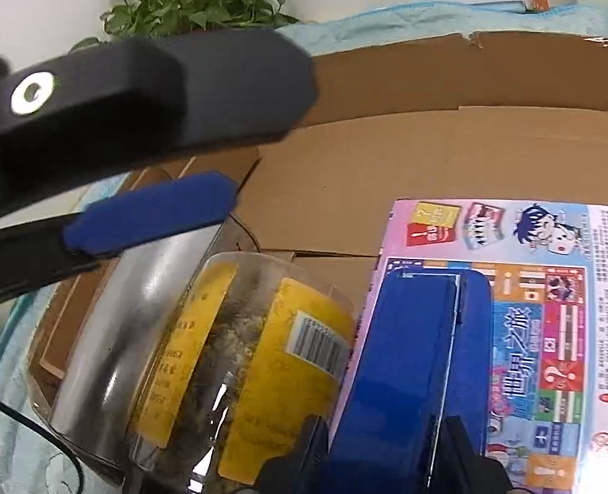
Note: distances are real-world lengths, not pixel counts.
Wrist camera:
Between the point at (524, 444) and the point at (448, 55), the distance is twenty-nine centimetres.
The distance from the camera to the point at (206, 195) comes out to thirteen centimetres.
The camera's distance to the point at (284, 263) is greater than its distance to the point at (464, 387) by six centimetres.
